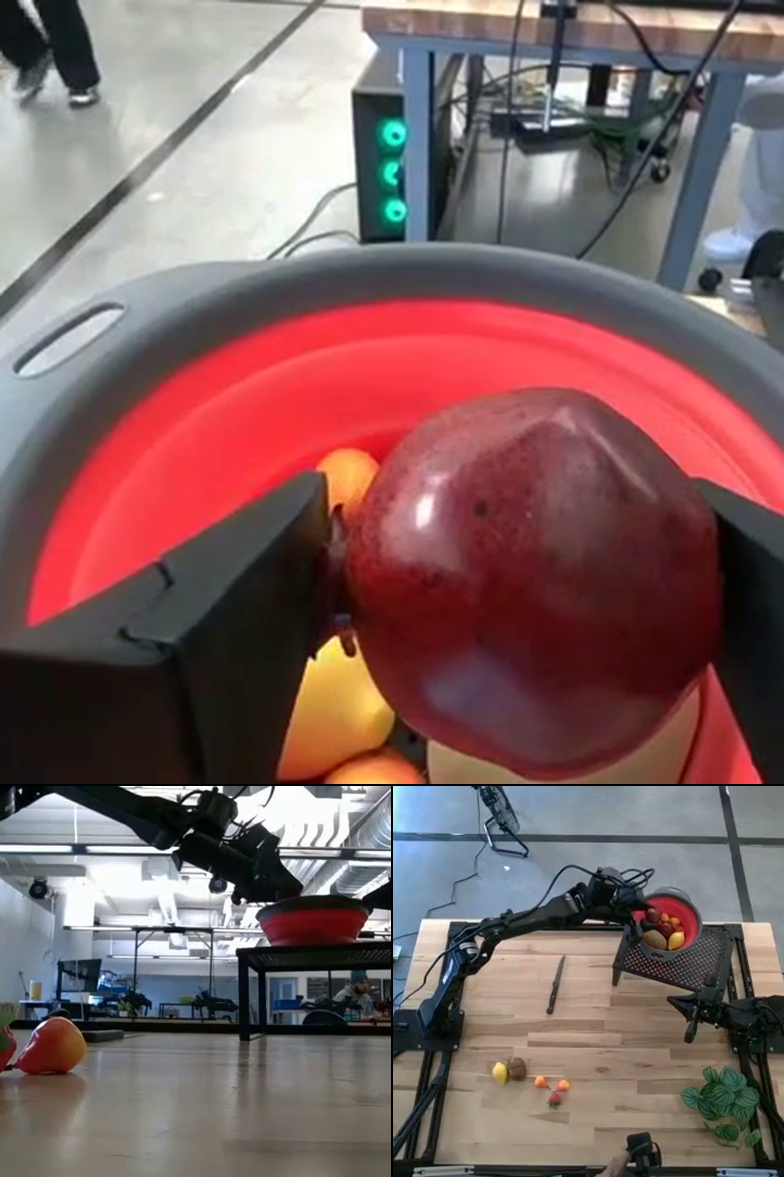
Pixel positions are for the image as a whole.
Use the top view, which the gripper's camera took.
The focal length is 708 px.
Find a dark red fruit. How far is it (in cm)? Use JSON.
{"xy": [529, 571], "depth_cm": 7.2}
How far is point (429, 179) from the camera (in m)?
1.53
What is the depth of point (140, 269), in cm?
206.6
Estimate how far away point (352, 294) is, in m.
0.21
